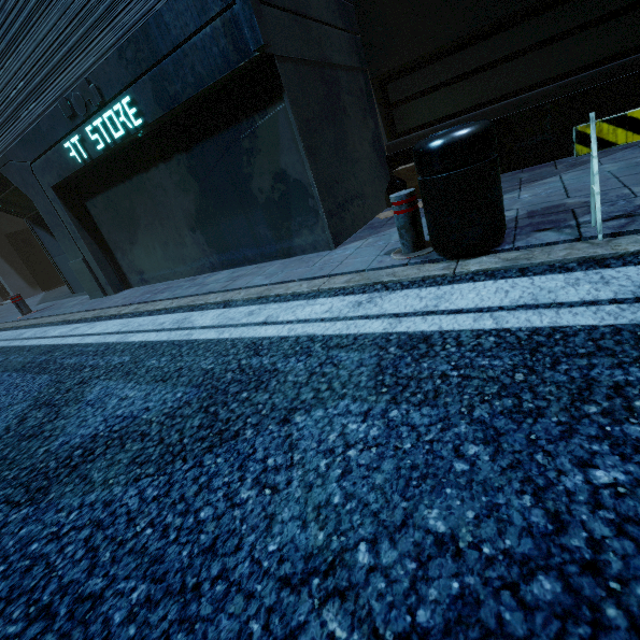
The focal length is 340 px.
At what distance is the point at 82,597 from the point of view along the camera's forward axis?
1.19 meters

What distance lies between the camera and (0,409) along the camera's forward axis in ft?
10.4

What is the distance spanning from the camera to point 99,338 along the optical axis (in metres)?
4.38

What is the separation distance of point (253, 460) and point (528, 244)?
2413 mm

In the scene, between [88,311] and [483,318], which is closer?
[483,318]

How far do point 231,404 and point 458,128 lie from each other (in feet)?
7.75

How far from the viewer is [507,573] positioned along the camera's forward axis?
0.86m

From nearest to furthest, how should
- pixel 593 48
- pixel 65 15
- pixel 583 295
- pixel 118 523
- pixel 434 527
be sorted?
1. pixel 434 527
2. pixel 118 523
3. pixel 583 295
4. pixel 65 15
5. pixel 593 48

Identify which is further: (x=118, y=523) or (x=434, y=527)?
(x=118, y=523)

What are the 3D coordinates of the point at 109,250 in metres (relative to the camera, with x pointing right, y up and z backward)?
(-4.16, 1.38, -6.82)

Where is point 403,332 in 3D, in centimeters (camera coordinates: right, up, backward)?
(51, -8, -207)

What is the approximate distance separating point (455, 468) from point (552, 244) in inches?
81.3

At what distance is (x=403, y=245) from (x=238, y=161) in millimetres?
2599

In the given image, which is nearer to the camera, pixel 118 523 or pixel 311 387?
pixel 118 523

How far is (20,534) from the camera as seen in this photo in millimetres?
1580

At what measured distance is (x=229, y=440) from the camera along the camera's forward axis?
66.7 inches

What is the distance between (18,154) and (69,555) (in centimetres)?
761

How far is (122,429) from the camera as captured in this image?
213 cm

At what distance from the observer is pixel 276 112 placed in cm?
388

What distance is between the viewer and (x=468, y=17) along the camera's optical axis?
15.6 feet

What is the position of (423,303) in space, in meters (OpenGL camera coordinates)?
(0.71, 0.11, -2.34)

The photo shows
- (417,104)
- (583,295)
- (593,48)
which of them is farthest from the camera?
(417,104)

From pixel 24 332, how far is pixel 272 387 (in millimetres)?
7155
